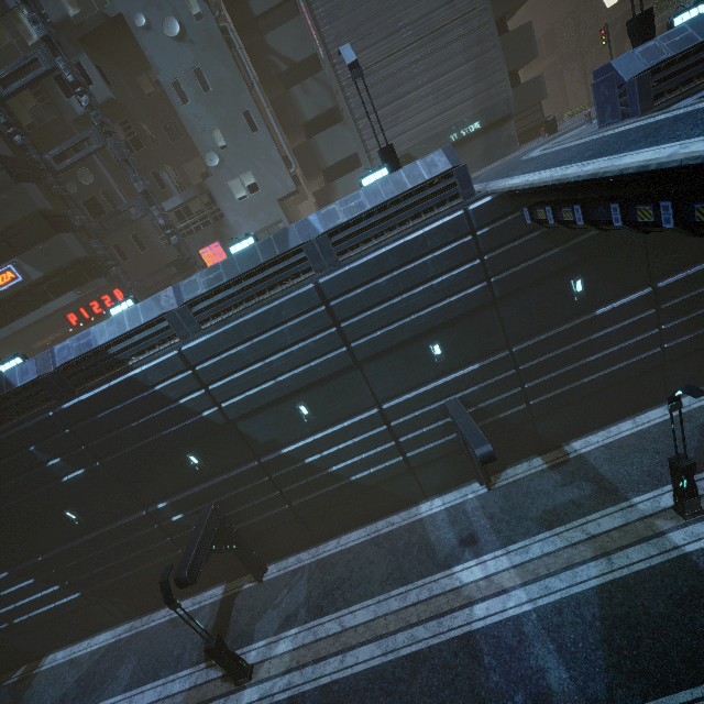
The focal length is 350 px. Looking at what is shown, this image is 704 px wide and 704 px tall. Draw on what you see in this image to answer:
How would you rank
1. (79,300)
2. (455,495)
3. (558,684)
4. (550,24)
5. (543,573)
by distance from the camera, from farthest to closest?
1. (550,24)
2. (79,300)
3. (455,495)
4. (543,573)
5. (558,684)

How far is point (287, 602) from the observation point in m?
15.9

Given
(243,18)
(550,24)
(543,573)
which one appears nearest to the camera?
(543,573)

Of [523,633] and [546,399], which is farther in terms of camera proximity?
[546,399]

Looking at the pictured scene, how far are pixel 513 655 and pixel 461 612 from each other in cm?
198

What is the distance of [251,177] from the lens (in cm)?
2300

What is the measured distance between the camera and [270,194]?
2333cm

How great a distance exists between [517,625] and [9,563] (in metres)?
23.0

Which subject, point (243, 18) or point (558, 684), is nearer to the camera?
point (558, 684)

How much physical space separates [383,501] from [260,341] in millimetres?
9932

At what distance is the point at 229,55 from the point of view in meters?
20.6

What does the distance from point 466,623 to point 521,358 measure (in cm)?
998

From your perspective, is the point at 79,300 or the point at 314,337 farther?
the point at 79,300

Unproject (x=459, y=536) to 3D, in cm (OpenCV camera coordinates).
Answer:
(458, 787, 1504)

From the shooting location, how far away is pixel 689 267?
14055 millimetres

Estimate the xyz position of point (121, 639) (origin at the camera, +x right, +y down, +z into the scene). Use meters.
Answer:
(-11.97, 14.94, 18.28)

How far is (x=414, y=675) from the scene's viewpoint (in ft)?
37.9

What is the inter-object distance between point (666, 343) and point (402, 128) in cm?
1779

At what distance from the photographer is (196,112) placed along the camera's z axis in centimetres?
2147

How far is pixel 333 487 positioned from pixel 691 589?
41.1 ft

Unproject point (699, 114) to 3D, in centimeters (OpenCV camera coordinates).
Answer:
(791, -540, 802)

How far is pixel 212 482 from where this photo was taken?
52.7 ft

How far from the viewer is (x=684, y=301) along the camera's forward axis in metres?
14.3
